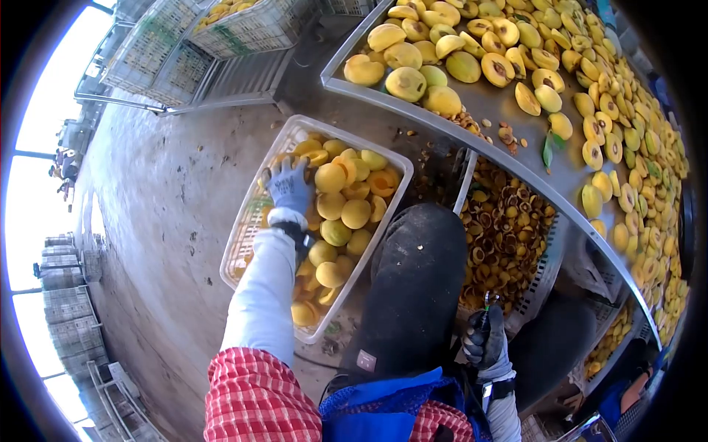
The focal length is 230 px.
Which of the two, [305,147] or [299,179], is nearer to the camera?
[299,179]

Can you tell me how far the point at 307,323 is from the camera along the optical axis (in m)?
0.552

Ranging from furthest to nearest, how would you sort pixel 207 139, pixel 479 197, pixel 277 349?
1. pixel 207 139
2. pixel 479 197
3. pixel 277 349

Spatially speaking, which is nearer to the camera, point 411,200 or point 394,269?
point 394,269

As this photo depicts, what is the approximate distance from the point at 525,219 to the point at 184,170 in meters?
1.544

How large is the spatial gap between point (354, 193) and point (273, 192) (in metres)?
0.180

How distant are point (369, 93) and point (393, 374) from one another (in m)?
0.481

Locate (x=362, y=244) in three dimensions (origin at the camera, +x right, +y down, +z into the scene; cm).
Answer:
(2.6, 3.6, 54.1)

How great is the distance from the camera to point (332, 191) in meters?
0.483

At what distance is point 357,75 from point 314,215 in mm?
343

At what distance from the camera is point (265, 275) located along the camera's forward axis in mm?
340

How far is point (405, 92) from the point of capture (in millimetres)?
310

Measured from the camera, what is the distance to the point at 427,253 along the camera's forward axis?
315 millimetres

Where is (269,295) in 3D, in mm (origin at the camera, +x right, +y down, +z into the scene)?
(-126, 102, 320)

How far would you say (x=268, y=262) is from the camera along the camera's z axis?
35.6cm

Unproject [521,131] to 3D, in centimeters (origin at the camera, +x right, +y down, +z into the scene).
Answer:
(32.2, -18.6, 31.1)

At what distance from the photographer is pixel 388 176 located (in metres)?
0.552

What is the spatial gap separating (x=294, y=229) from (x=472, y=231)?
44.1cm

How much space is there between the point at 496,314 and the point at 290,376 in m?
0.326

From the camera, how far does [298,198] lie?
17.75 inches

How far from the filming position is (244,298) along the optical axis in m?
0.297

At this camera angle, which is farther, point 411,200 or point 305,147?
point 411,200

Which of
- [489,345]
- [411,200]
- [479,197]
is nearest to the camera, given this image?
[489,345]
